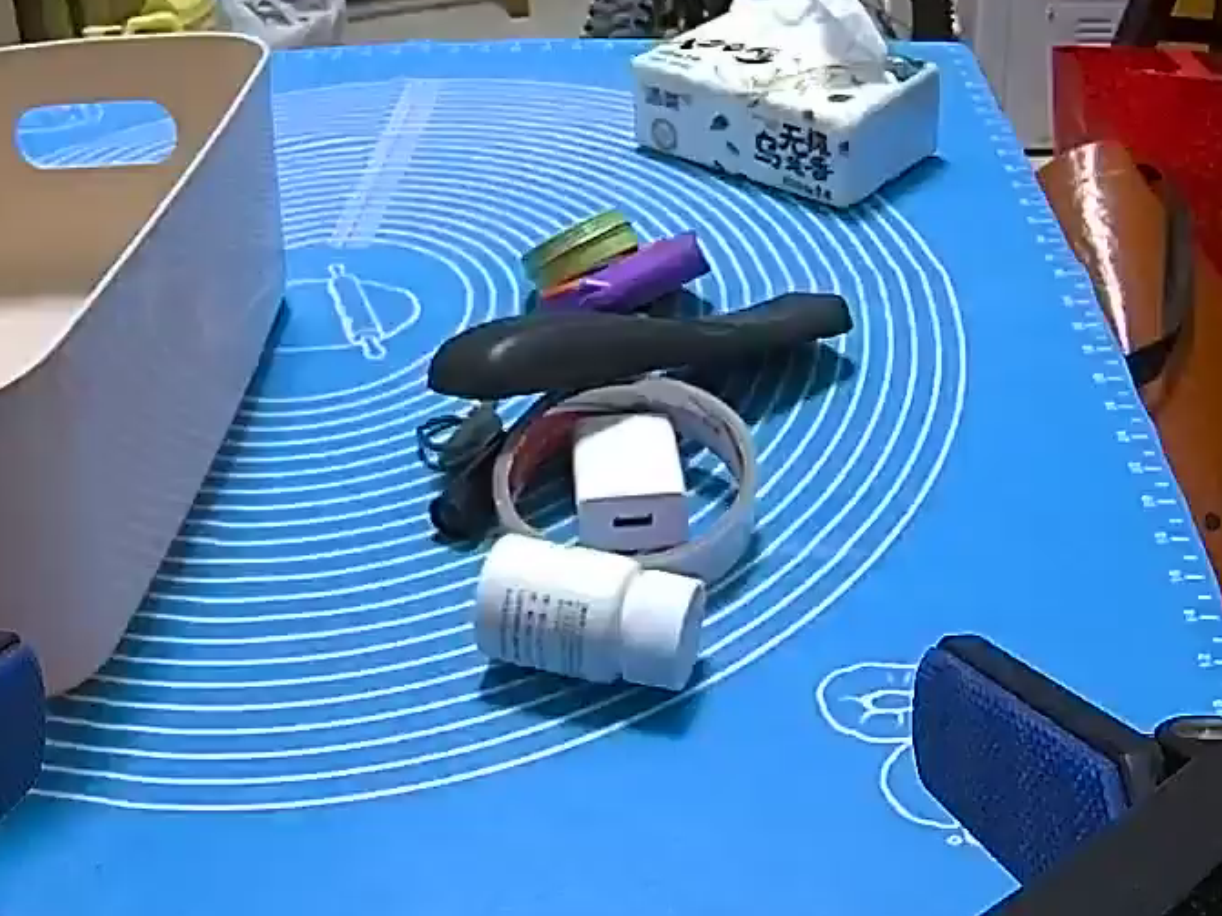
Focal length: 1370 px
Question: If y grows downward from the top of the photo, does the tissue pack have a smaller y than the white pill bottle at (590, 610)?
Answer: yes

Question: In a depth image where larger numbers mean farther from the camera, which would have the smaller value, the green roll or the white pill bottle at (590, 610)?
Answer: the white pill bottle

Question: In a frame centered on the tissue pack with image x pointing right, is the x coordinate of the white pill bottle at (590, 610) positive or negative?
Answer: negative

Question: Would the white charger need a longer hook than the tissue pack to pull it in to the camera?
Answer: no

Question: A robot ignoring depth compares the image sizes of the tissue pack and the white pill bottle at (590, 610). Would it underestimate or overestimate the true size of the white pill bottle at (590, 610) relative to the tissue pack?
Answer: overestimate

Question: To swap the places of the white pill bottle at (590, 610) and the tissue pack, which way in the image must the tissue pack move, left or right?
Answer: left

